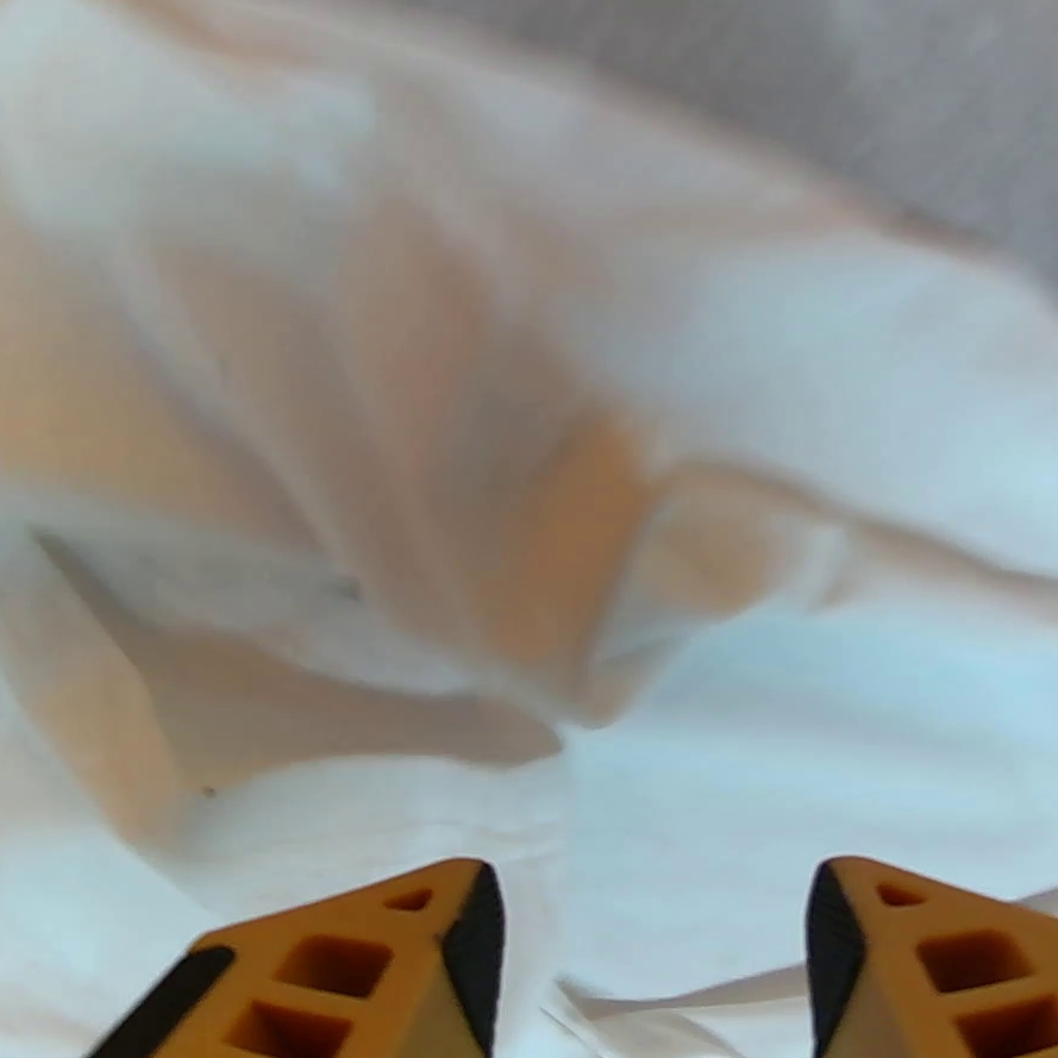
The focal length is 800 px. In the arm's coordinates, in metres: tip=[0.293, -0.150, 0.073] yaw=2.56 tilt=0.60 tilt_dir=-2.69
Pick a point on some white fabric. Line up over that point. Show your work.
White fabric: at (398, 449)
Going straight down, the gripper lands at: (484, 719)
Error right in the image ≈ -0.017 m
Error up in the image ≈ 0.053 m
Image right, in the arm's axes = (cos(yaw), sin(yaw)) = (cos(2.56), sin(2.56)) = (-0.836, 0.549)
Image up, in the arm's axes = (-sin(yaw), cos(yaw)) = (-0.549, -0.836)
Move = error right × image right + error up × image up = -0.017 × (-0.836, 0.549) + 0.053 × (-0.549, -0.836) = (-0.015, -0.054) m
Target = tip + move = (0.293, -0.150) + (-0.015, -0.054) = (0.278, -0.204) m
Length of the move = √((-0.015)² + (-0.054)²) = 0.056 m
Lined up before moving (within 0.02 m)? 0.056 ≥ 0.02, so no
